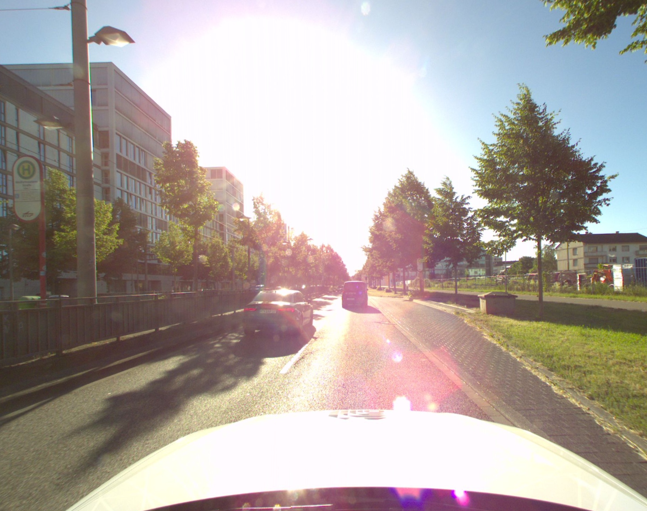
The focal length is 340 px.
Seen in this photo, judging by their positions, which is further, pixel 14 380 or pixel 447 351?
pixel 447 351

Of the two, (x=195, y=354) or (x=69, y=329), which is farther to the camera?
(x=195, y=354)

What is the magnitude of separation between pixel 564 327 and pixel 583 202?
3.67 meters

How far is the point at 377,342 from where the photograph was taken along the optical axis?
8.68 metres

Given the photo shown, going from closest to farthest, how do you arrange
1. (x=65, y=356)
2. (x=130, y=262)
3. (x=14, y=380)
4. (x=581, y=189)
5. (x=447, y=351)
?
(x=14, y=380)
(x=65, y=356)
(x=447, y=351)
(x=581, y=189)
(x=130, y=262)

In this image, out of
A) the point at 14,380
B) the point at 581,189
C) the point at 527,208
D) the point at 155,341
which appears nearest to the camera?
the point at 14,380

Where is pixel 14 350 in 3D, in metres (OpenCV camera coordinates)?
(-4.55, 1.41, 5.38)

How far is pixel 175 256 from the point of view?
108ft

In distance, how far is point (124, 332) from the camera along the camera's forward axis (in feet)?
25.4

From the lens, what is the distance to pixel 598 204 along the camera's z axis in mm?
9448

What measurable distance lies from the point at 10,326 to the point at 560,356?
8948 millimetres

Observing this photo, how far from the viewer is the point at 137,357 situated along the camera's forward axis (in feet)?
22.9

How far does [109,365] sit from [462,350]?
6.78 m

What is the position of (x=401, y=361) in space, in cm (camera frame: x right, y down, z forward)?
(156, 206, 644)

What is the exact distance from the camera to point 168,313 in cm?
955

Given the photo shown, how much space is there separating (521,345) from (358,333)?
5.16 meters

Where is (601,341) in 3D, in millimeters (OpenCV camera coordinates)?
(5969, 1811, 6690)

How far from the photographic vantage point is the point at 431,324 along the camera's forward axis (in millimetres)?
11694

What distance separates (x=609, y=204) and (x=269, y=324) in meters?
10.2

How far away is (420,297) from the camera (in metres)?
27.7

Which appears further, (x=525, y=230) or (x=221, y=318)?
(x=221, y=318)

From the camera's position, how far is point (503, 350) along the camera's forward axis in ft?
22.1

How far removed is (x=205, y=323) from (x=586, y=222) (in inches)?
503
